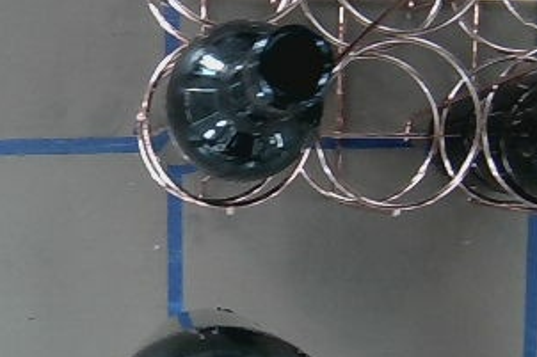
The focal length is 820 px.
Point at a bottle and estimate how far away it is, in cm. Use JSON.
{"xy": [248, 82], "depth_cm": 27.8}
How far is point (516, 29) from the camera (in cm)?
52.4
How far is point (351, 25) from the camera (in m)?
0.517
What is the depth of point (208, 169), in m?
0.366
